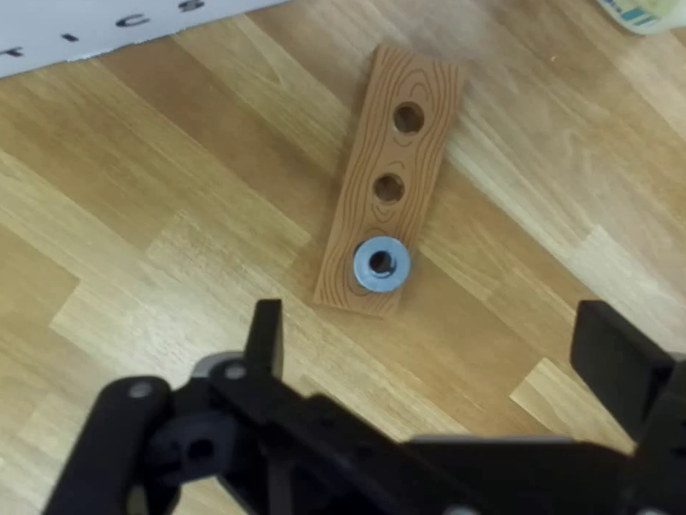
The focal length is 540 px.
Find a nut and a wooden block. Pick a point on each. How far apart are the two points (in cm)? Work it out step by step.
Nut: at (365, 267), depth ~ 24.1 cm
Wooden block: at (399, 153), depth ~ 23.4 cm
Difference in the image plane ~ 5.2 cm
Depth difference = 24.1 - 23.4 = 0.7 cm
Total distance = sqrt(difference in the image plane**2 + depth difference**2) = sqrt(5.2**2 + 0.7**2) = 5.2 cm
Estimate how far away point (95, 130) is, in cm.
22.5
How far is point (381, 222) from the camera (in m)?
0.240
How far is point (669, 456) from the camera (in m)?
0.083
